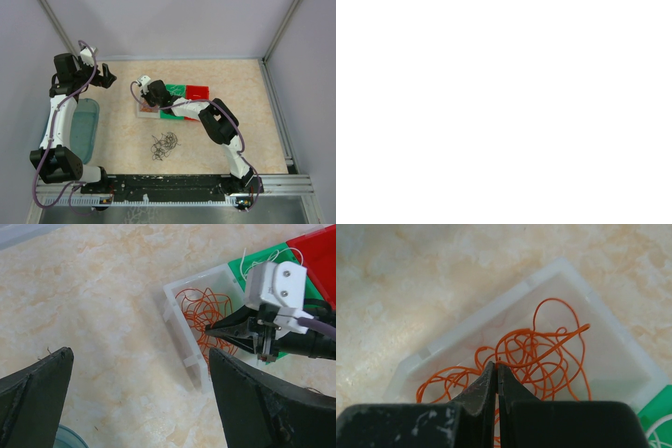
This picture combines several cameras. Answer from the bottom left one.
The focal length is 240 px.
Give the along-axis distance from the fingertip plane to the green bin at (238, 268). (in millimetres)
239
Sideways distance, fingertips to the green bin at (238, 268), in millimetres? Count right as positive.
164
